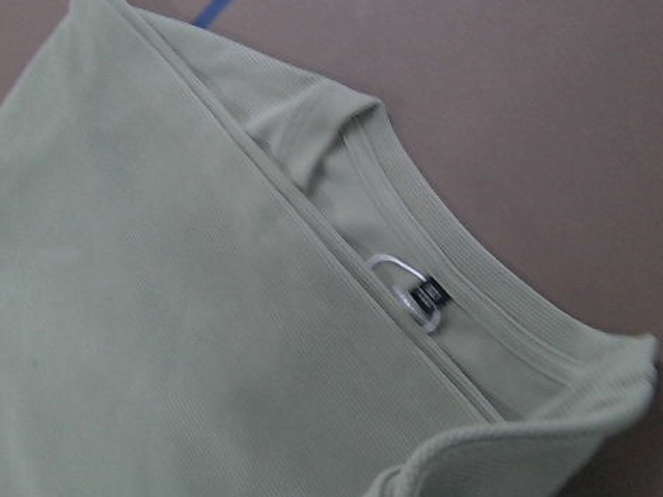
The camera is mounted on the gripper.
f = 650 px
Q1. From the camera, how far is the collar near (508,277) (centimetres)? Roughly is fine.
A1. Roughly 28 cm.

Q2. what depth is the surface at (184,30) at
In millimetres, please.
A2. Roughly 359 mm.

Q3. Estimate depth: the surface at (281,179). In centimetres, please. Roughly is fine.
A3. Roughly 33 cm.

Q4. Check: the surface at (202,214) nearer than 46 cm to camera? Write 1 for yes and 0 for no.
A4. 1

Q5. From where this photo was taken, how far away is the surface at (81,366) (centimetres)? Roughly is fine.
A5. Roughly 36 cm.

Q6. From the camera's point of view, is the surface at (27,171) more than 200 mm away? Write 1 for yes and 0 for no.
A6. 1

